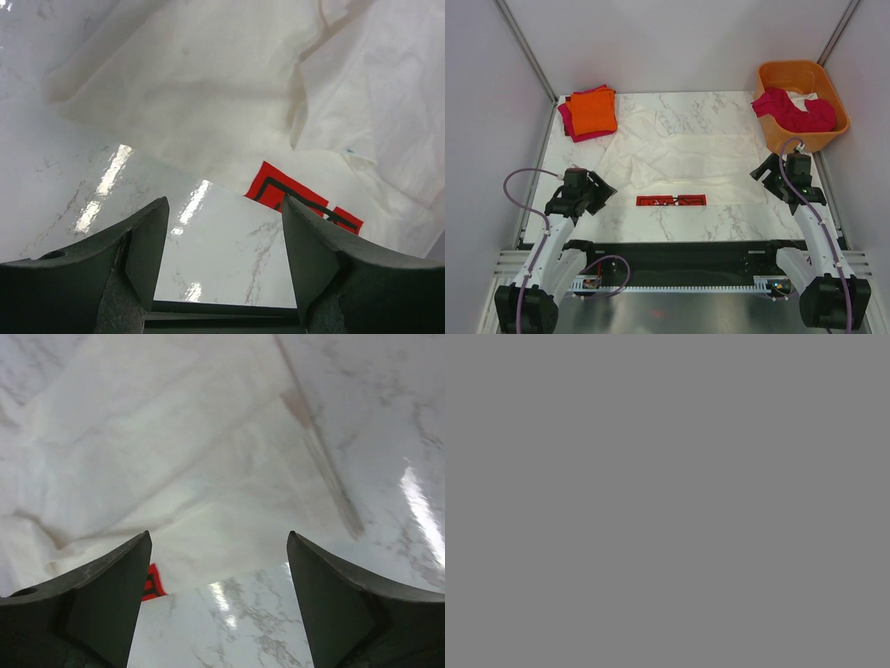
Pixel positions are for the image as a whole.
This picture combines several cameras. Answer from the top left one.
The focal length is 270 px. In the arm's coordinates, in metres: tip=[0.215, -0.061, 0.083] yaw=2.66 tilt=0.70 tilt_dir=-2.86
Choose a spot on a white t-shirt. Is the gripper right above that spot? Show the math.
White t-shirt: at (208, 98)
Where the gripper would land: (171, 156)
Error right in the image ≈ 0.032 m
Error up in the image ≈ 0.042 m
Image right, in the arm's axes = (cos(yaw), sin(yaw)) = (cos(2.66), sin(2.66)) = (-0.886, 0.463)
Image up, in the arm's axes = (-sin(yaw), cos(yaw)) = (-0.463, -0.886)
Move = error right × image right + error up × image up = 0.032 × (-0.886, 0.463) + 0.042 × (-0.463, -0.886) = (-0.048, -0.022) m
Goal = tip + move = (0.215, -0.061) + (-0.048, -0.022) = (0.167, -0.083) m
Length of the move = √((-0.048)² + (-0.022)²) = 0.053 m
Lined up (within 0.02 m)? 0.053 ≥ 0.02, so no
